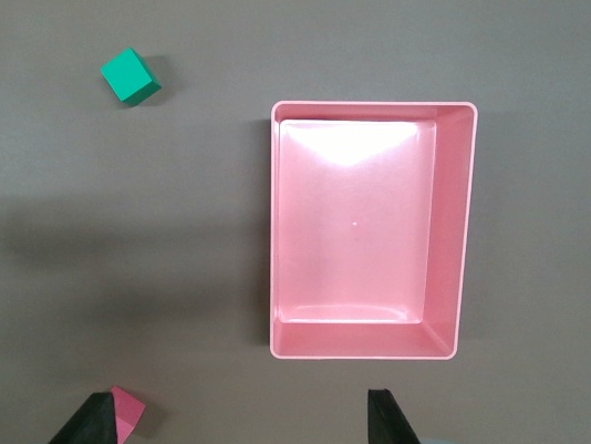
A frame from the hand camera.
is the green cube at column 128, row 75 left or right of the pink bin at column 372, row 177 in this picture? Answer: Left
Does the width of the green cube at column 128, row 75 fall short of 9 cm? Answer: Yes
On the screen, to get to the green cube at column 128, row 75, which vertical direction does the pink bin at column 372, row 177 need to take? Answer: Up
